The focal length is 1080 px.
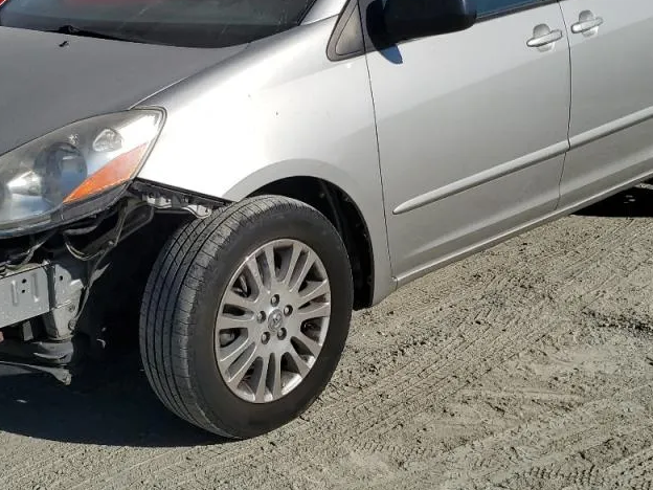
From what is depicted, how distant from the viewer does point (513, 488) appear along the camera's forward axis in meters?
3.20

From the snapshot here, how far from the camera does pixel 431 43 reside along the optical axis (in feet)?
12.5

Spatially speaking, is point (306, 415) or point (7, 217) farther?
point (306, 415)

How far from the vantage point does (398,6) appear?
3570 mm

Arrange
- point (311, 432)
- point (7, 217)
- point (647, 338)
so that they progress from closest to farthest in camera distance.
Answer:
point (7, 217)
point (311, 432)
point (647, 338)

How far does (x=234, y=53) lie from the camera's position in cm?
338

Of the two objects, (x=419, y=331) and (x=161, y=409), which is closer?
(x=161, y=409)

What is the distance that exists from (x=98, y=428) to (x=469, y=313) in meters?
1.69

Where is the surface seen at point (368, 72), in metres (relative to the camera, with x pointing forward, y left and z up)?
(3.62, -0.14, 0.58)

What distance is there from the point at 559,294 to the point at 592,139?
677mm

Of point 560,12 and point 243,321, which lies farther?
point 560,12

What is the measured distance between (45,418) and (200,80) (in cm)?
129

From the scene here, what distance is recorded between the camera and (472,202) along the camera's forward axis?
4096 mm

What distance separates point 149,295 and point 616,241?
299 centimetres

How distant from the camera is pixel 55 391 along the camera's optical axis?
3833 millimetres

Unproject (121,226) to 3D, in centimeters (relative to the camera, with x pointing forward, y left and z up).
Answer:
(310, 59, 5)

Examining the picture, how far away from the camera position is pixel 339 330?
3592 millimetres

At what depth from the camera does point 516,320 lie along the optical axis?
4.45 meters

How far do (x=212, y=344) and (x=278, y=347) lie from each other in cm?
30

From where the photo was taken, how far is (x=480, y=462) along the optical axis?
335 cm

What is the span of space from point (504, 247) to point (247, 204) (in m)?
2.38

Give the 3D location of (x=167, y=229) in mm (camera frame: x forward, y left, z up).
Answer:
(3361, 498, 48)

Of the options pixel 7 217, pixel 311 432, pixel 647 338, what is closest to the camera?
pixel 7 217
